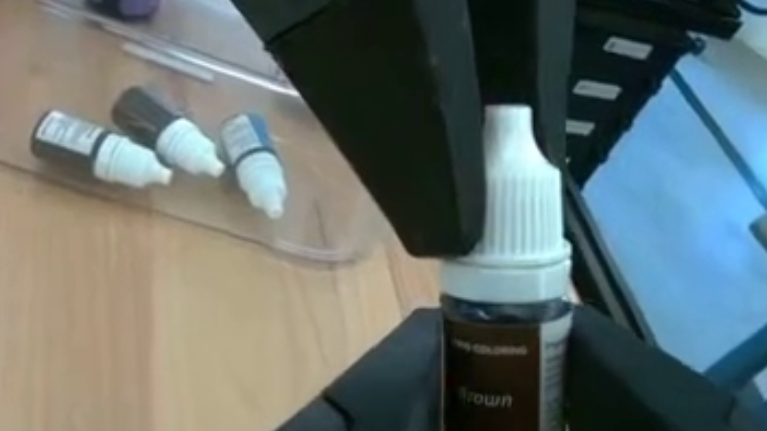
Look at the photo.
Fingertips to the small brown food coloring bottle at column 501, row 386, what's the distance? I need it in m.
0.017 m.
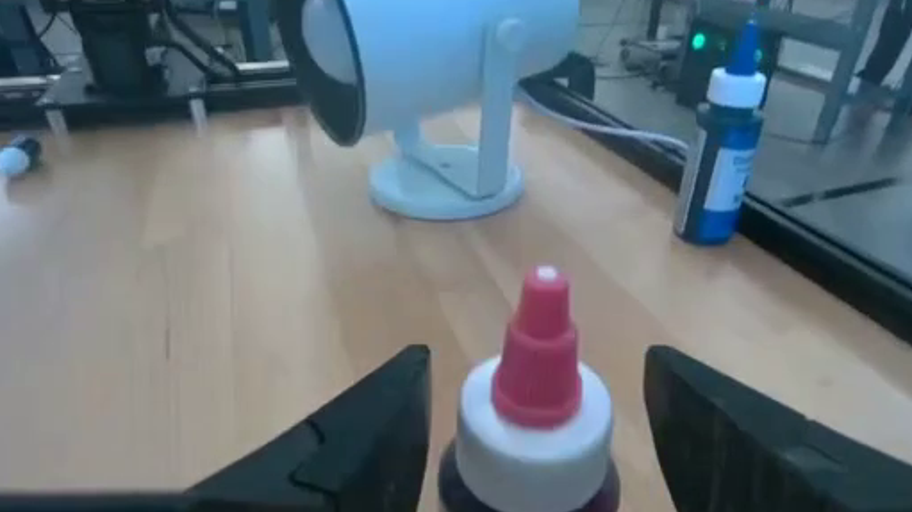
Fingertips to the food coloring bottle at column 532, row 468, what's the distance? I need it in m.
0.027 m.
